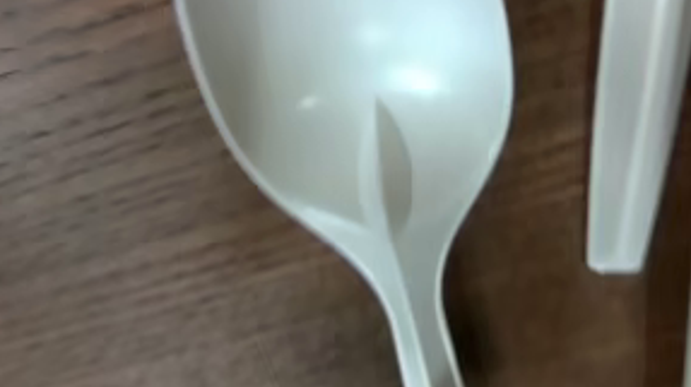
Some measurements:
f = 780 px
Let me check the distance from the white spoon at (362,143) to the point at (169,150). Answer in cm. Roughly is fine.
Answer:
3 cm
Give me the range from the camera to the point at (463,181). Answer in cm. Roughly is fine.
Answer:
10 cm
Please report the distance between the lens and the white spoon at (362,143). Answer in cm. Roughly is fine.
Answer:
10 cm
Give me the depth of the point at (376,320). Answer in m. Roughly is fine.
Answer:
0.12 m
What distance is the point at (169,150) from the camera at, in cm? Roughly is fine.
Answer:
11 cm
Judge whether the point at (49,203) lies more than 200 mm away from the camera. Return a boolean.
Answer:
false
